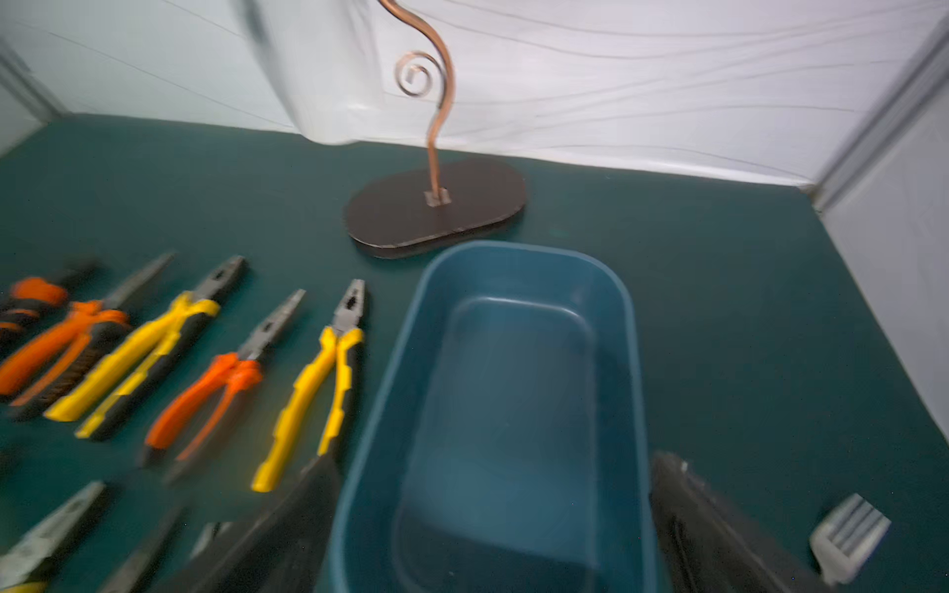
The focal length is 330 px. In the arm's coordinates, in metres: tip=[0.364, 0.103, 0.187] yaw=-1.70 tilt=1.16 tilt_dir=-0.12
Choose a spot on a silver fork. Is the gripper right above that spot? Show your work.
Silver fork: at (849, 534)
Where the gripper would land: (493, 544)
Error right in the picture ~ 0.244 m
Error up in the picture ~ 0.008 m
Picture right, in the arm's axes = (cos(yaw), sin(yaw)) = (cos(-1.70), sin(-1.70)) = (-0.129, -0.992)
Picture up, in the arm's axes = (-sin(yaw), cos(yaw)) = (0.992, -0.129)
Move = error right * picture right + error up * picture up = 0.244 * (-0.129, -0.992) + 0.008 * (0.992, -0.129) = (-0.024, -0.243) m
New position = tip + move = (0.364, 0.103) + (-0.024, -0.243) = (0.340, -0.140) m
Distance to move = sqrt((-0.024)**2 + (-0.243)**2) = 0.244 m
Lined up (within 0.02 m)? 0.244 >= 0.02, so no
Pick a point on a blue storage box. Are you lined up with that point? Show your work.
Blue storage box: at (513, 246)
Where the gripper would land: (493, 544)
Error right in the picture ~ 0.020 m
Error up in the picture ~ 0.203 m
Picture right, in the arm's axes = (cos(yaw), sin(yaw)) = (cos(-1.70), sin(-1.70)) = (-0.129, -0.992)
Picture up, in the arm's axes = (-sin(yaw), cos(yaw)) = (0.992, -0.129)
Move = error right * picture right + error up * picture up = 0.020 * (-0.129, -0.992) + 0.203 * (0.992, -0.129) = (0.199, -0.046) m
New position = tip + move = (0.364, 0.103) + (0.199, -0.046) = (0.563, 0.057) m
Distance to move = sqrt(0.199**2 + (-0.046)**2) = 0.204 m
Lined up (within 0.02 m)? 0.204 >= 0.02, so no
